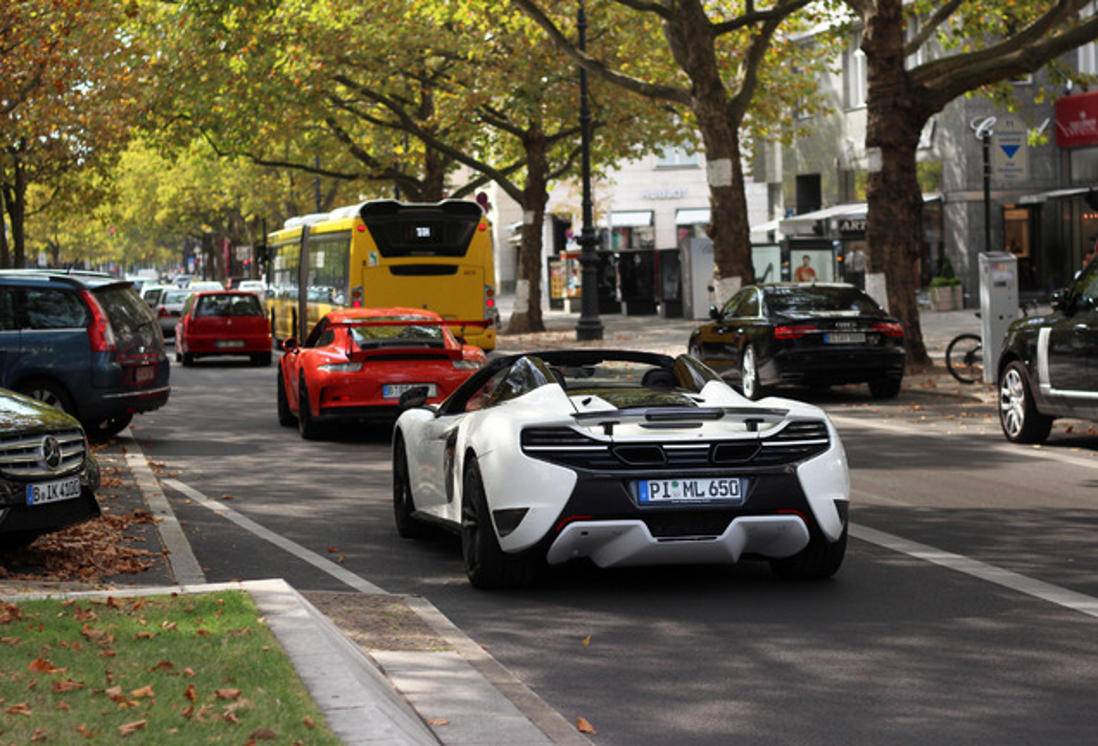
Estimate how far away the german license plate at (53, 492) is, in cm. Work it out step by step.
Opposite edges: (26, 496), (81, 486)
Actual span ≈ 30.0 cm
Apparent span = √((81 - 26)² + (496 - 486)²) = 56 px
Focal length ≈ 1830 px
Distance from the camera = focal length · actual span / apparent span = 1830 · 30.0 / 56 = 980.4 cm
